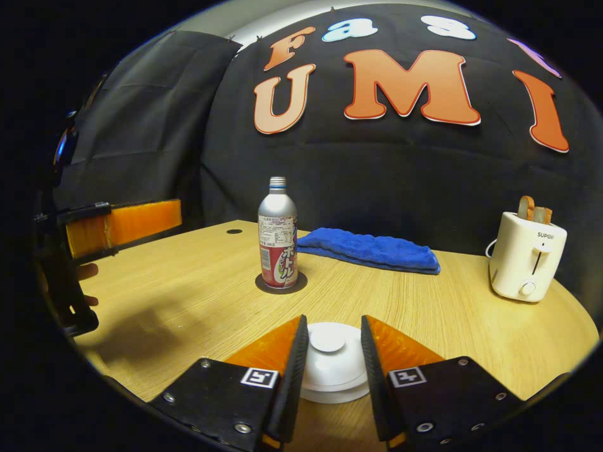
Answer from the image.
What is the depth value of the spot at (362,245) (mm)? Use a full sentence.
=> The spot at (362,245) appears at a camera distance of 511 mm.
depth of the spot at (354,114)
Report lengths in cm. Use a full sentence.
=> From the lens, the spot at (354,114) is about 50.8 cm away.
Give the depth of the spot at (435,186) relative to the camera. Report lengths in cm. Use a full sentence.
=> Seen from the camera, the spot at (435,186) lies at a depth of 44.2 cm.
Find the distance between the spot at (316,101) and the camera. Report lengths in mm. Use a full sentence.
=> The range from the camera to the spot at (316,101) is 570 mm.
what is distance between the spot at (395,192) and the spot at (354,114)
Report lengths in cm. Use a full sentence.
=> distance from the spot at (395,192) to the spot at (354,114) is roughly 29.2 cm
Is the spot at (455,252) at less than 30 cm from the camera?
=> Nope
